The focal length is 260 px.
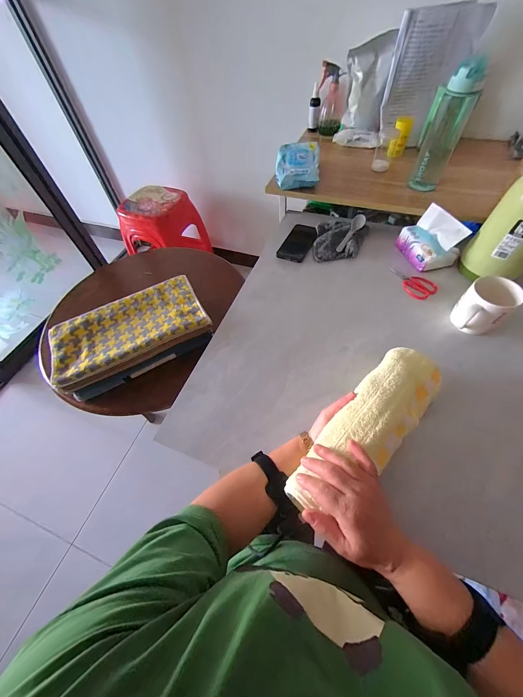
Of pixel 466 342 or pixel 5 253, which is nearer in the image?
pixel 466 342

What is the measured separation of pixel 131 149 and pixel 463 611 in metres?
1.91

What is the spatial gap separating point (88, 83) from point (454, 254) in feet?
5.31

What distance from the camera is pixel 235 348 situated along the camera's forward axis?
553 millimetres

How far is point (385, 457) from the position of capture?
0.35 meters

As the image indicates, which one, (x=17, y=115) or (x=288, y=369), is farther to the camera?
(x=17, y=115)

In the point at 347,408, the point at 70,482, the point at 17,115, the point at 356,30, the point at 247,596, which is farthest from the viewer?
the point at 70,482

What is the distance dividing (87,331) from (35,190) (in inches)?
44.67

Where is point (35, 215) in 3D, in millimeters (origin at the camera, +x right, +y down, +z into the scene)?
(-1107, -650, 1261)

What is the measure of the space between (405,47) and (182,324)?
3.043 ft

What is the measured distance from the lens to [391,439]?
0.35 metres

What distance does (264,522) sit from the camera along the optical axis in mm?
345

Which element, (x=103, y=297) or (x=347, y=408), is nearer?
(x=347, y=408)

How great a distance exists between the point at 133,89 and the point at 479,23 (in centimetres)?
125.0

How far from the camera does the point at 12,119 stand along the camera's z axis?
1.05 meters

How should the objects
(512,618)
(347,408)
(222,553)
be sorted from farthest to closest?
(512,618), (347,408), (222,553)

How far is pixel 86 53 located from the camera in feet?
3.44

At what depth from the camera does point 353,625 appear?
0.21m

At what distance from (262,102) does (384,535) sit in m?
1.49

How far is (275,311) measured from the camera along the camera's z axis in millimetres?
601

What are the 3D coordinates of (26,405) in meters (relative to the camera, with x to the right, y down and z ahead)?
(-1.054, 0.254, 1.158)

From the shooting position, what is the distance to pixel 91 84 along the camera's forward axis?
112.9cm

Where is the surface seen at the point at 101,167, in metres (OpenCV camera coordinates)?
(-0.882, -1.002, 1.423)
